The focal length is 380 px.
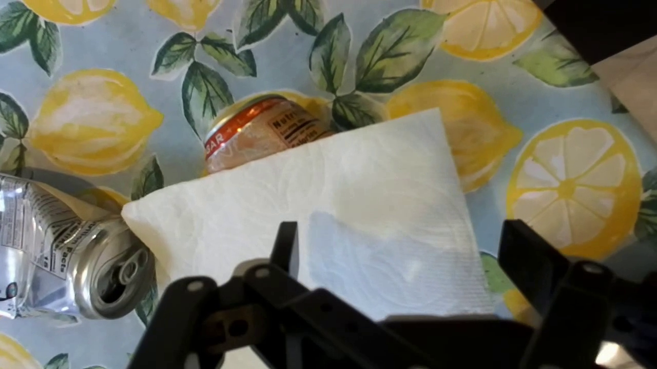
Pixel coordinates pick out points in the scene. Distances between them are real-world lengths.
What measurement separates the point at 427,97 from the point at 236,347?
170 millimetres

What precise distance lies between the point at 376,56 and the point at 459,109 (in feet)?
0.188

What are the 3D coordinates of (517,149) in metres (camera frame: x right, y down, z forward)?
(0.107, -0.022, 0.216)

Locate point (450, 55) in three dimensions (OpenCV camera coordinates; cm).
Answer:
(6.9, -7.6, 21.8)

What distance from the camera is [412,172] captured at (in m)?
0.151

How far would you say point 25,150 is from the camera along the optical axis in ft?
0.822

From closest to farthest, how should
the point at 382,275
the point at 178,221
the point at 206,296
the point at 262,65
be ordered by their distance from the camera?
the point at 206,296 → the point at 382,275 → the point at 178,221 → the point at 262,65

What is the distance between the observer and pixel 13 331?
259 mm

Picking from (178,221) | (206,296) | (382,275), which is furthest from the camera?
(178,221)

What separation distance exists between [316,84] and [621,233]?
0.194m

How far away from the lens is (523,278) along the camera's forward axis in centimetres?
14.1

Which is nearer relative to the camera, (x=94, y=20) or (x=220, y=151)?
(x=220, y=151)

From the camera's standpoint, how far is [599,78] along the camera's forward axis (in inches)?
8.33

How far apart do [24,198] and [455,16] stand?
26.8 cm

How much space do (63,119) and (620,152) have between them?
33.8cm

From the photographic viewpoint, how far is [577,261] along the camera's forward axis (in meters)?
0.121

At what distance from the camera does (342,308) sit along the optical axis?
9.1cm

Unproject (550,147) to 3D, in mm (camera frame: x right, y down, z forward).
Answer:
(125, -22, 214)

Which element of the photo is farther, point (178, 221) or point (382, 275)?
point (178, 221)

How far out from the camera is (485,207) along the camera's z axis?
0.721 feet

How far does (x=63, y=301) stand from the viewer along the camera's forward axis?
197 mm

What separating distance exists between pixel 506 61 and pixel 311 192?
0.137 meters
